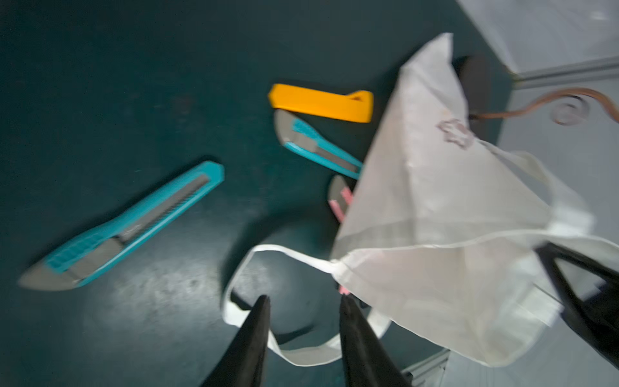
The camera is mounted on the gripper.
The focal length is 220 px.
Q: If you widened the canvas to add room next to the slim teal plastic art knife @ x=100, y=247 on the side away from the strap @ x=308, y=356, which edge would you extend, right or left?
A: left
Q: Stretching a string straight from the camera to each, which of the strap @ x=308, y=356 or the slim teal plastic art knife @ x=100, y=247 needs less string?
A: the slim teal plastic art knife
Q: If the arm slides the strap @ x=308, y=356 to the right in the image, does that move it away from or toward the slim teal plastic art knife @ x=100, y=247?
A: away from
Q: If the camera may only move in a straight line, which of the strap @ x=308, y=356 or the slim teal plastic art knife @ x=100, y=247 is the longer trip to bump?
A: the strap
